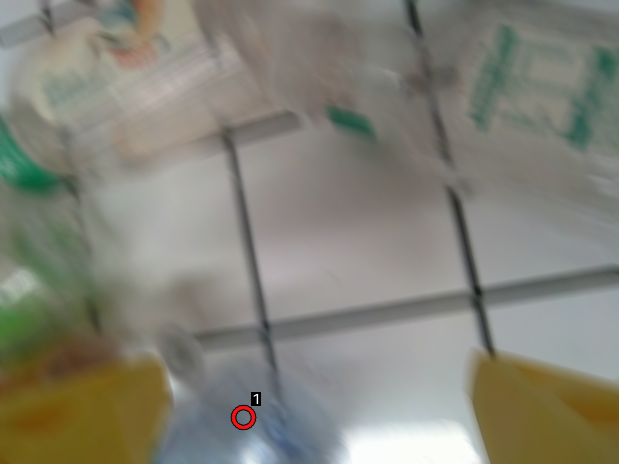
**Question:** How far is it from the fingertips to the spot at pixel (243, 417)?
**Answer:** 7.5 cm

